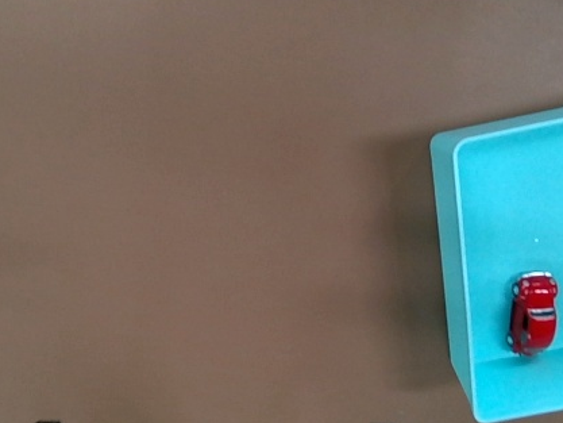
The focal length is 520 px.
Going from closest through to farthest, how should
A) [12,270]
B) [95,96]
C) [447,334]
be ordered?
[95,96] → [12,270] → [447,334]

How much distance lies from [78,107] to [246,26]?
0.201 meters

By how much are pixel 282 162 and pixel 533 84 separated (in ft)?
0.926

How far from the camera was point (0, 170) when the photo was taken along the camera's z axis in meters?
0.582

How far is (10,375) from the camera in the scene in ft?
2.140

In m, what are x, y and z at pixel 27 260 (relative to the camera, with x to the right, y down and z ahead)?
(-0.306, 0.058, 0.611)

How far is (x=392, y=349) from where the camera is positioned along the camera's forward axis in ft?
2.179

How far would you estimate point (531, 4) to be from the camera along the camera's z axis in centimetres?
56.2

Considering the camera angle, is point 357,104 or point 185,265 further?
point 185,265

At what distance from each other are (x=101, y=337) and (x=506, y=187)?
52.0cm

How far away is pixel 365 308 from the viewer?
64.7 cm

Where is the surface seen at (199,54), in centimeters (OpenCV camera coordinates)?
(-8.7, -16.5, 55.9)

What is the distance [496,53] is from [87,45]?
0.432 meters

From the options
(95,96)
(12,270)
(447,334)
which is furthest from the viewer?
(447,334)

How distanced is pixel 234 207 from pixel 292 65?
0.168 metres

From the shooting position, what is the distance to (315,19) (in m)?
0.556

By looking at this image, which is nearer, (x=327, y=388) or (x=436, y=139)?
(x=436, y=139)

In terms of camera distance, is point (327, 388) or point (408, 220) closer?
point (408, 220)

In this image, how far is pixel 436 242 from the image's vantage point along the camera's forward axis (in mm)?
628

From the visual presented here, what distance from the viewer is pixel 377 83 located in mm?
576

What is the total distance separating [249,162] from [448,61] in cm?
23.8

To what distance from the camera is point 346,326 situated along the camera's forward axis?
0.652 m

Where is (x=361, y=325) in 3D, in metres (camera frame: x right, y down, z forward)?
(0.099, 0.143, 0.653)
